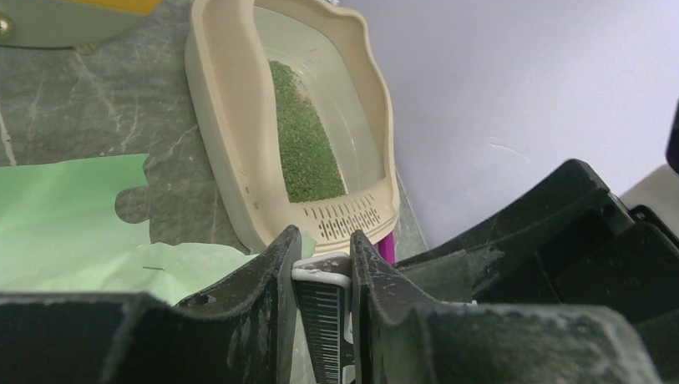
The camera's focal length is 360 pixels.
Depth reading at the pale clip seen at (x=323, y=316)? In m, please. Roughly is fine. Leave out the unit. 0.13
Depth reading at pixel (x=523, y=107)? In m, please. Roughly is fine. Leave out the unit. 0.64
Depth reading at pixel (x=537, y=180)? In m, please. Roughly is fine. Leave out the unit. 0.65
Depth reading at pixel (x=244, y=244)? In m, please. Roughly is fine. Leave out the unit. 0.42
Depth reading at the litter box seen at (x=218, y=132)? In m, please. Roughly is fine. Leave out the unit. 0.38
Depth reading at pixel (x=129, y=279)? In m, please. Roughly is fine. Leave out the unit. 0.20
Pixel (x=126, y=115) — depth? In m, please. Roughly is fine. Leave out the unit. 0.40
Looking at this photo, what's the depth of pixel (x=469, y=147)? In m, please. Roughly is fine. Leave out the unit. 0.71
